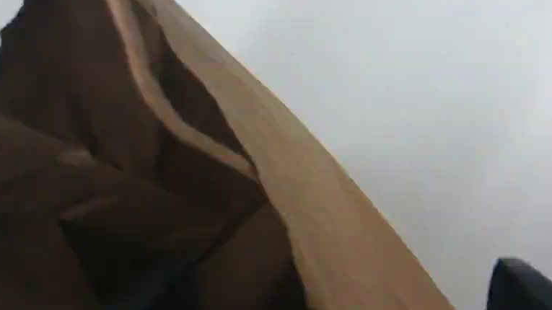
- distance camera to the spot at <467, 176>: 42.3 cm
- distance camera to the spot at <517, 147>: 41.6 cm
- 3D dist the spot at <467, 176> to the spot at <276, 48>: 18.6 cm
